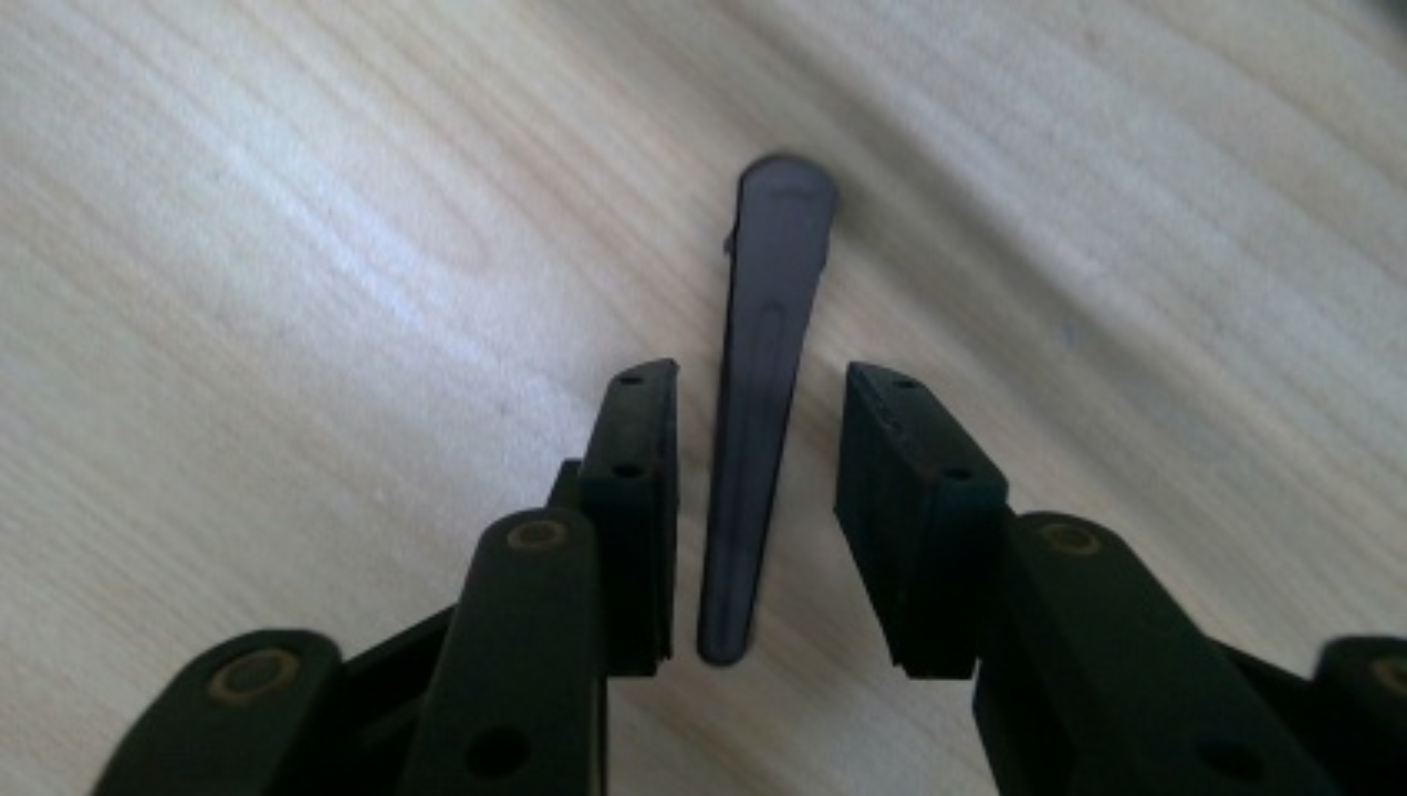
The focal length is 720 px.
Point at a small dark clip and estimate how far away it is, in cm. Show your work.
Location: (778, 240)
Endpoints: (697, 649), (794, 161)
Span in the image = sqrt((794 - 697)^2 + (649 - 161)^2) = 498 px
Physical span ≈ 7.7 cm
Depth = focal length * physical span / span in the image = 720 * 7.7 / 498 = 11.1 cm
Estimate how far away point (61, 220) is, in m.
0.109
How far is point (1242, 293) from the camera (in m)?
0.106
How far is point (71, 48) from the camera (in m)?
0.104
